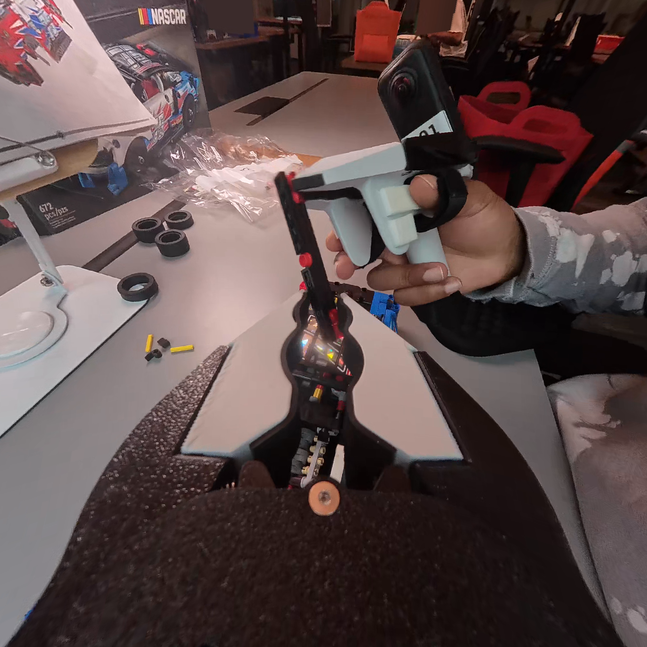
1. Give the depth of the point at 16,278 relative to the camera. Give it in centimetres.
36.4 cm
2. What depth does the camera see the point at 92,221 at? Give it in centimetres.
46.3 cm
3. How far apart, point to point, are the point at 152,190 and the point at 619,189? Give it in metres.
3.693 m
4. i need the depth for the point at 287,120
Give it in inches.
32.1 in
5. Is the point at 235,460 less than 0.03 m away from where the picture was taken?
nope
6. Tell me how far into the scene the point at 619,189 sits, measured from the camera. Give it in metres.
2.451 m
